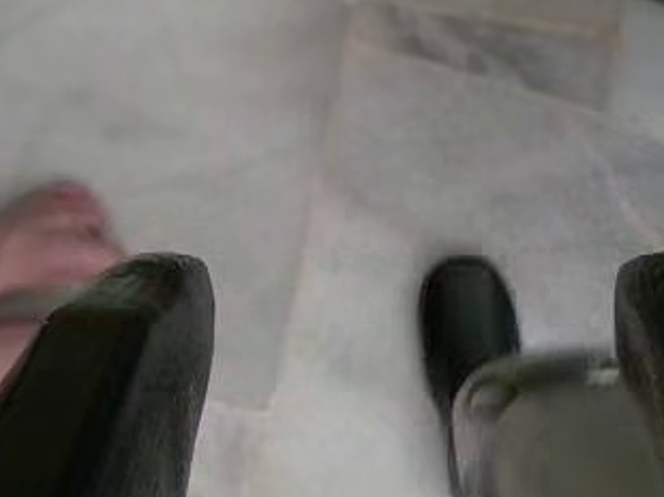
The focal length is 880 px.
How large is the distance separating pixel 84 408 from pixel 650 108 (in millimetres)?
610

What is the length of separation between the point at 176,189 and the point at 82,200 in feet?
0.233

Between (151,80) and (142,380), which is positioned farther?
(151,80)

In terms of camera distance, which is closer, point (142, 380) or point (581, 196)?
point (142, 380)

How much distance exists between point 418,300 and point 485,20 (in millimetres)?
211

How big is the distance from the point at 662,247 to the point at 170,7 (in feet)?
1.332

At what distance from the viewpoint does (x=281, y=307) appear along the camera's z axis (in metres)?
0.655

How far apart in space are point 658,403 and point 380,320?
554mm

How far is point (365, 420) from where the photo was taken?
2.131 feet

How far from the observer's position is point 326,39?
0.641m

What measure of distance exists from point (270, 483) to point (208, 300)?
583 millimetres

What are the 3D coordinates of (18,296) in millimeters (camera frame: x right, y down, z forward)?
(-235, 36, 654)

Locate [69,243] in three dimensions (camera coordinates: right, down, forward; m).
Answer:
(-0.191, -0.004, 0.634)

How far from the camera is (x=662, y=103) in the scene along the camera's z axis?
0.611m

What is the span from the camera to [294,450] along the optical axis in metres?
0.658

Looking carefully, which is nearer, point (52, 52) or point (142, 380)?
point (142, 380)

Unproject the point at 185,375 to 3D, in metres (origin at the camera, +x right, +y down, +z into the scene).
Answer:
(-0.015, 0.013, 0.089)

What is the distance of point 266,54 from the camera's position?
0.648 meters

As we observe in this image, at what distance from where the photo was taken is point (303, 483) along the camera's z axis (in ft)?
2.158

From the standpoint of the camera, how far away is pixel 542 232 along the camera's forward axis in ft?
2.056

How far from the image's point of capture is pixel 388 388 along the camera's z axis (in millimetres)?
646
